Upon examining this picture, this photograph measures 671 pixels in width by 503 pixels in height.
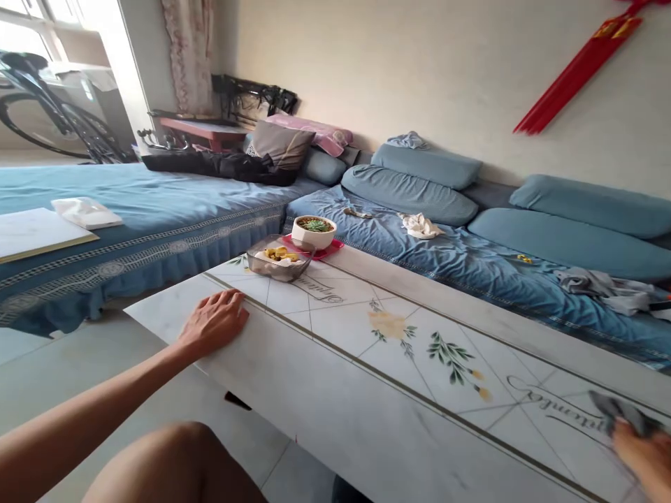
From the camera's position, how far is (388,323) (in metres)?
0.528

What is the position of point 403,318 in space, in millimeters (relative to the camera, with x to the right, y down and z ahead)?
(166, 220, 554)

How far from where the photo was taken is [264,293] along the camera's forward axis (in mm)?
513

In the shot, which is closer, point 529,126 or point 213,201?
point 213,201

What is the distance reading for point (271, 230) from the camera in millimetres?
1172

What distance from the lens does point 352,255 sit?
729 mm

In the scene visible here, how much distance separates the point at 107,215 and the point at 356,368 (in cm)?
87.9

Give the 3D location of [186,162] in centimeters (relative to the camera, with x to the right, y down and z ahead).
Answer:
(-84.7, -67.4, 117.8)

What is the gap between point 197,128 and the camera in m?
1.484

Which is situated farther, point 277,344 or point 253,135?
point 253,135

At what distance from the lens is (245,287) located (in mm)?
517

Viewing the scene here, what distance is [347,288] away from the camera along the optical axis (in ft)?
1.959

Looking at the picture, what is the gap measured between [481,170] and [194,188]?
163.3cm

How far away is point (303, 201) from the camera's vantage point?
3.997 feet

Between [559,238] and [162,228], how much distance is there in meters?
1.939

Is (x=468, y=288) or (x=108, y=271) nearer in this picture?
(x=108, y=271)

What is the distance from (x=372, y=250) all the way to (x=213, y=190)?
0.898m

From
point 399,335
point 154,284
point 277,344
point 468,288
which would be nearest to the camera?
point 277,344

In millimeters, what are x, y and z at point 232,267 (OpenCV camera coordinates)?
(-280, 55, 571)

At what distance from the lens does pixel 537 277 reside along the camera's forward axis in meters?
1.075

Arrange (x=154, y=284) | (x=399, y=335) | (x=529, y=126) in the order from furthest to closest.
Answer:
1. (x=529, y=126)
2. (x=154, y=284)
3. (x=399, y=335)

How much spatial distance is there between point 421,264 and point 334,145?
45.60 inches

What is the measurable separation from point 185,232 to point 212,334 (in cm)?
61.9
